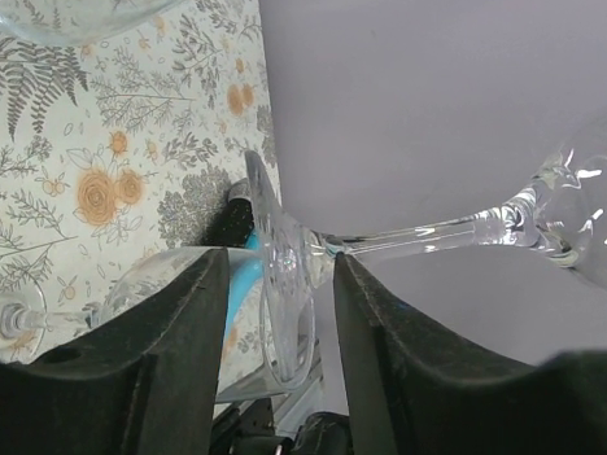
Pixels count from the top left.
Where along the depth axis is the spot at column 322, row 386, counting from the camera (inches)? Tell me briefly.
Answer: The camera sees the spot at column 322, row 386 at a depth of 32.7 in.
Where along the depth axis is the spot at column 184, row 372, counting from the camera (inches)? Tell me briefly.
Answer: The camera sees the spot at column 184, row 372 at a depth of 3.4 in.
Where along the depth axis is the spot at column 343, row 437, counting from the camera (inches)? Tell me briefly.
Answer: The camera sees the spot at column 343, row 437 at a depth of 19.8 in.
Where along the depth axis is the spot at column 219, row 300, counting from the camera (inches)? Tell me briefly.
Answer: The camera sees the spot at column 219, row 300 at a depth of 5.1 in.
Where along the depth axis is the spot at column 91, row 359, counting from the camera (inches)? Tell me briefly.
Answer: The camera sees the spot at column 91, row 359 at a depth of 2.8 in.
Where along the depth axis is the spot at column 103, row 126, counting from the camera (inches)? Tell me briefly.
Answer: The camera sees the spot at column 103, row 126 at a depth of 15.9 in.
